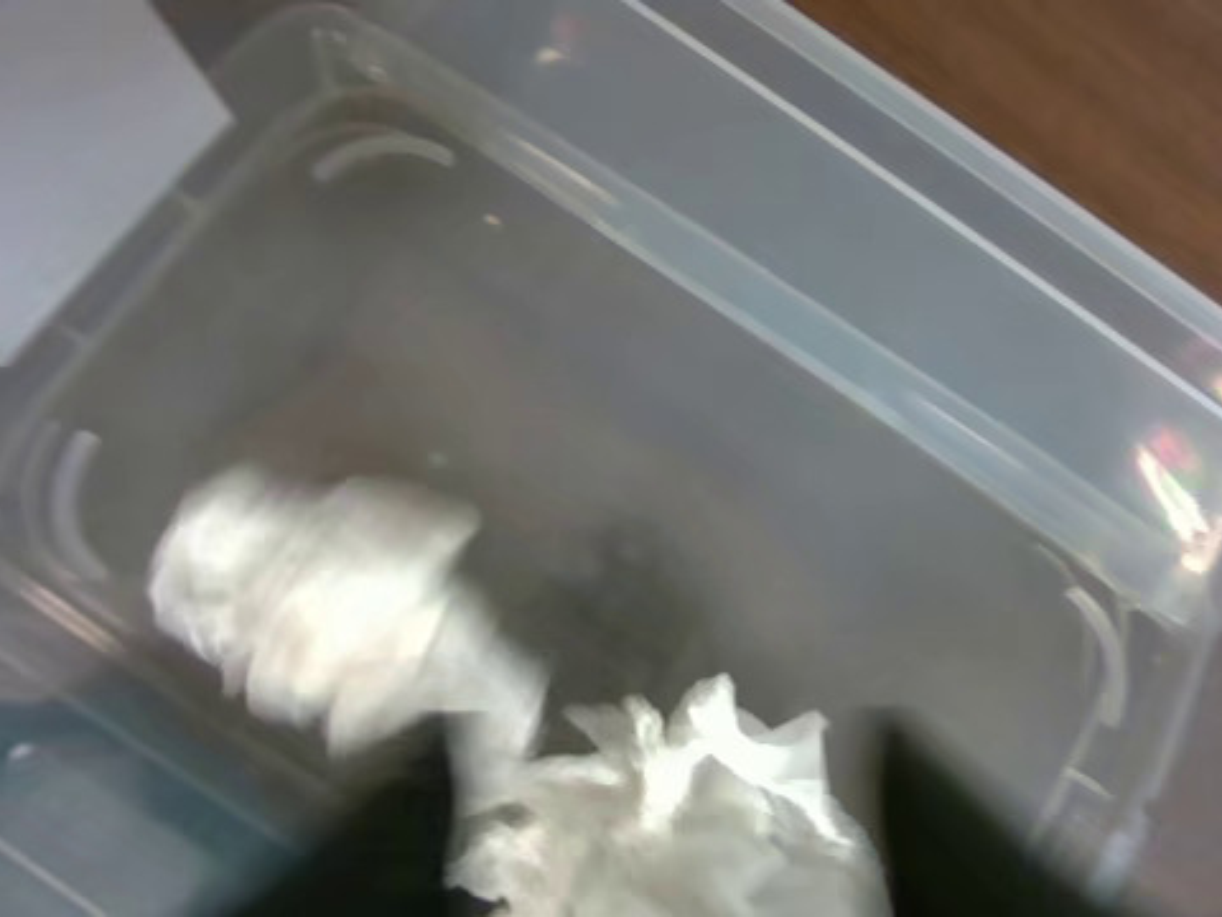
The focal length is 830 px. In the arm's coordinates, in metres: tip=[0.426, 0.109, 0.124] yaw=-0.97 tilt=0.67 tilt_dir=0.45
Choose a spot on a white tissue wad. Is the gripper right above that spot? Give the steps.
White tissue wad: pixel (675, 826)
Going straight down, the gripper lands at: (611, 683)
Offset right in the picture ≈ 0.012 m
Offset up in the picture ≈ -0.027 m
Picture right, in the arm's axes = (cos(yaw), sin(yaw)) = (cos(-0.97), sin(-0.97)) = (0.565, -0.825)
Picture up, in the arm's axes = (-sin(yaw), cos(yaw)) = (0.825, 0.565)
Move = offset right · picture right + offset up · picture up = 0.012 · (0.565, -0.825) + (-0.027) · (0.825, 0.565) = (-0.015, -0.025) m
Goal = tip + move = (0.426, 0.109) + (-0.015, -0.025) = (0.411, 0.084) m
Distance to move = √((-0.015)² + (-0.025)²) = 0.029 m
Lined up (within 0.02 m)? 0.029 ≥ 0.02, so no
